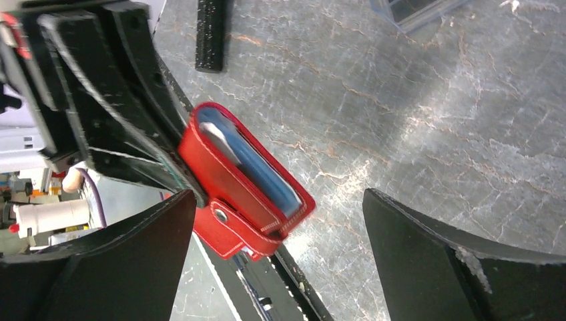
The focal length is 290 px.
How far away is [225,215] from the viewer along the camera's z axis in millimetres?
175

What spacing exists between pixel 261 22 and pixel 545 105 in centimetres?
32.6

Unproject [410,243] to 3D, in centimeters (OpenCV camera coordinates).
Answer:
(4.3, 2.8, 9.7)

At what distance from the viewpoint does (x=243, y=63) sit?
42.2 cm

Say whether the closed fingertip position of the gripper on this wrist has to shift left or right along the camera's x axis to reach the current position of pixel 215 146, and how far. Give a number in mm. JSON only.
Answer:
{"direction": "left", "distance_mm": 31}

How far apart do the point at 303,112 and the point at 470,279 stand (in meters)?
0.30

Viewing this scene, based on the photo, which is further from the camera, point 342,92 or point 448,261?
point 342,92

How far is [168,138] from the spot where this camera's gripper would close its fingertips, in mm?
78

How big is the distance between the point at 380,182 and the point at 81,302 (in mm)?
271

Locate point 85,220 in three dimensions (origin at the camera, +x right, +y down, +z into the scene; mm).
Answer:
(-592, 177, 863)

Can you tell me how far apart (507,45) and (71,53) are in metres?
0.29

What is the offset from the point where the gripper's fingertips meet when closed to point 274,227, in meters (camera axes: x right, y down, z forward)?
(-0.003, 0.018, 0.006)

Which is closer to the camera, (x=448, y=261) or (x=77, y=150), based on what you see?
(x=448, y=261)

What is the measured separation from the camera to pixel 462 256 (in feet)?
0.23

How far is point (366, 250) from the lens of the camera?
0.30 metres

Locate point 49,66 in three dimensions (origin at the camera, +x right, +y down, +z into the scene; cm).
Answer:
(-11.7, -4.8, 14.4)

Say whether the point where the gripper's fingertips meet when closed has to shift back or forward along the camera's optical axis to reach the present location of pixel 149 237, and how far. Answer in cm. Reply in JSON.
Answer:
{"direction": "back", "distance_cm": 5.2}

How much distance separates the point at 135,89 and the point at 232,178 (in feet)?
0.27

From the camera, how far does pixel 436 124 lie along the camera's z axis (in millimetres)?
259

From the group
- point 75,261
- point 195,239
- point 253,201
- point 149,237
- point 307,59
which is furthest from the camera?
point 195,239

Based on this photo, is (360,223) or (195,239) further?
(195,239)

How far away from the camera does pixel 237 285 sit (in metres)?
0.43

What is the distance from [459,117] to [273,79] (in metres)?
0.23

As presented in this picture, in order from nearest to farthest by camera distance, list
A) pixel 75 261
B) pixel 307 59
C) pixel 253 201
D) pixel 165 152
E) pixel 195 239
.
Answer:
pixel 75 261 → pixel 253 201 → pixel 165 152 → pixel 307 59 → pixel 195 239

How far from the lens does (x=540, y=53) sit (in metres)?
0.21

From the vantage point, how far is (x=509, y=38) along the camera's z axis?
0.22m

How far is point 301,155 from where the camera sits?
357 mm
